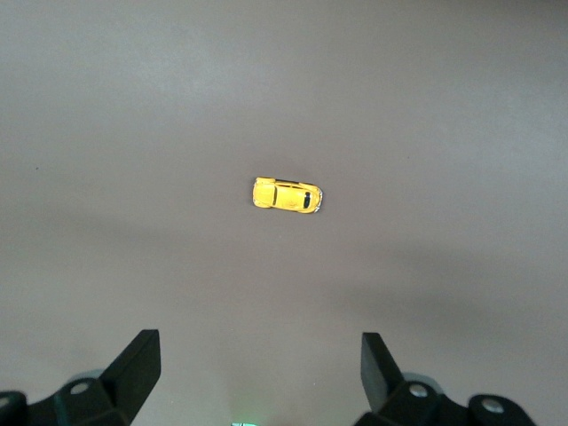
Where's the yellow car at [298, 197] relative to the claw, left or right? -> right
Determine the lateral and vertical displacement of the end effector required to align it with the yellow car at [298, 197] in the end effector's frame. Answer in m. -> right: 0.033 metres; up: 0.043 metres
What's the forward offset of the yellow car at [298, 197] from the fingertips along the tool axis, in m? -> 0.370 metres
